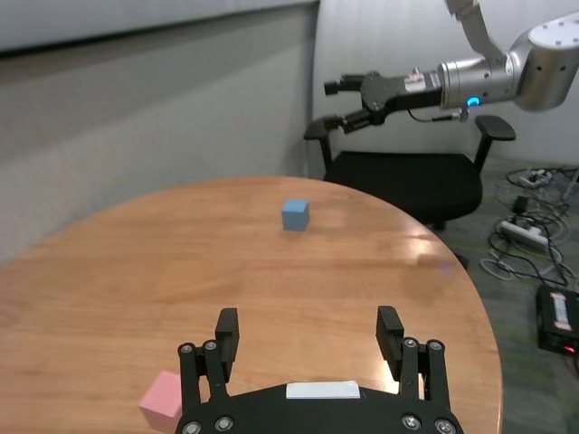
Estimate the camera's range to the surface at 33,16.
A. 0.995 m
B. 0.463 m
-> B.
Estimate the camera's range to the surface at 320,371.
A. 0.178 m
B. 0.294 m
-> B.
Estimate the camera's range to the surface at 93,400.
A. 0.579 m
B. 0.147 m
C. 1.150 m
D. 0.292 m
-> D.
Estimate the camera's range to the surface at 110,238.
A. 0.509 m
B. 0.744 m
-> A.
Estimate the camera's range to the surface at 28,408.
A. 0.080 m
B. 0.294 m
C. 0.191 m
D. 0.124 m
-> B.
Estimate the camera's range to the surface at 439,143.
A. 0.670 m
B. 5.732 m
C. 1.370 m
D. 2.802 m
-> C.
